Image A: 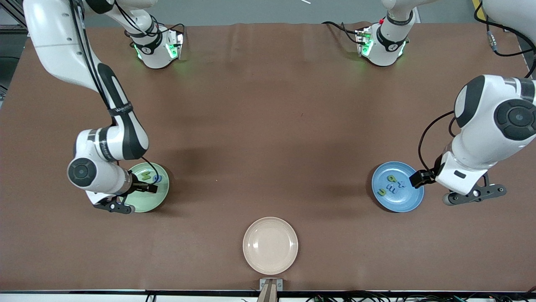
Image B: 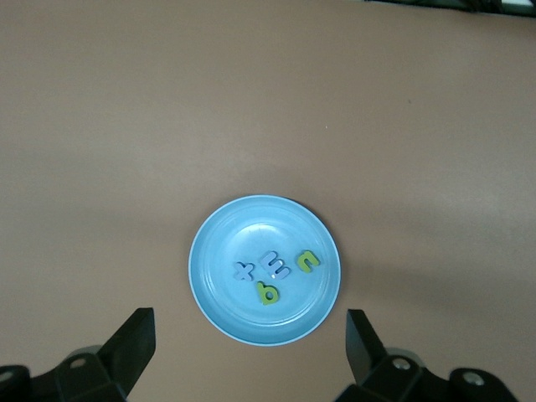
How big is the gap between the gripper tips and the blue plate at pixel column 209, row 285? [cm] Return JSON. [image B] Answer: {"result_cm": 29.3}
